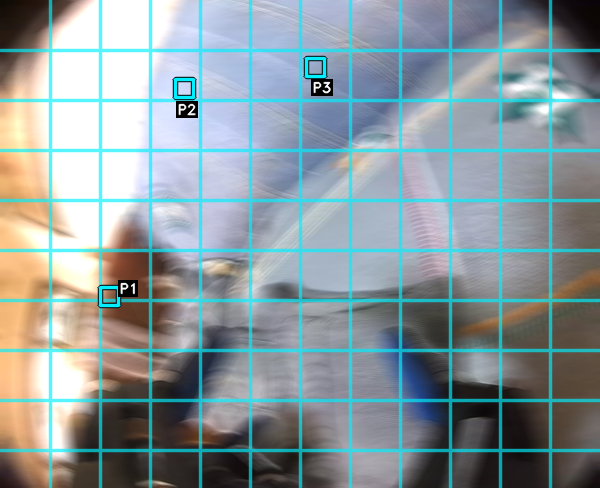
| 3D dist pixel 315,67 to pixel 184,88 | 24.4 centimetres. |
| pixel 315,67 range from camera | 23.9 centimetres. |
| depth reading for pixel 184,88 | 28.9 centimetres. |
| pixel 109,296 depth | 65.6 centimetres. |
